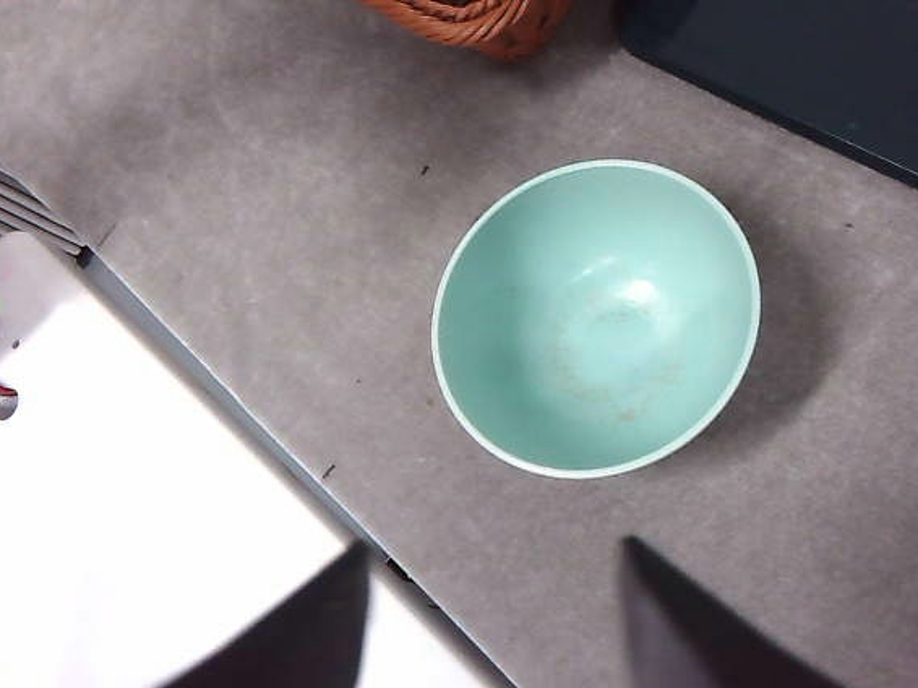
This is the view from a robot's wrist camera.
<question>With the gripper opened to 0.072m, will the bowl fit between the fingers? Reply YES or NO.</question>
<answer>NO</answer>
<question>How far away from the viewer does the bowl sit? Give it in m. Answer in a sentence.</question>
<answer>The bowl sits about 0.315m away.</answer>
